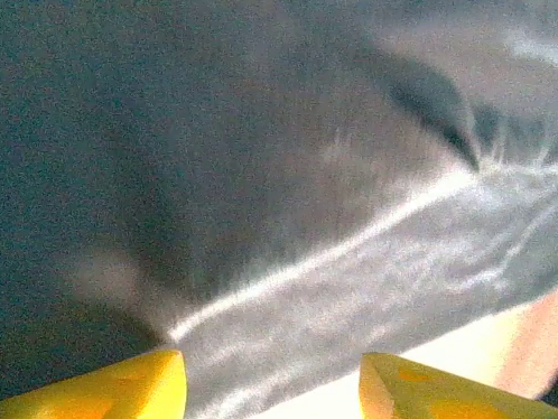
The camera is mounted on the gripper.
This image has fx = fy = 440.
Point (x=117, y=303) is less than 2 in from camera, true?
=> No
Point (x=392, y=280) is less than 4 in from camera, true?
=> No
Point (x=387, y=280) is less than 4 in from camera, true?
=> No
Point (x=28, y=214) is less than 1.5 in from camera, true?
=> No
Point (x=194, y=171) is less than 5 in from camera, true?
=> Yes
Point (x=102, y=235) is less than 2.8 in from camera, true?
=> No
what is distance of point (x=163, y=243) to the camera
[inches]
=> 4.0 in
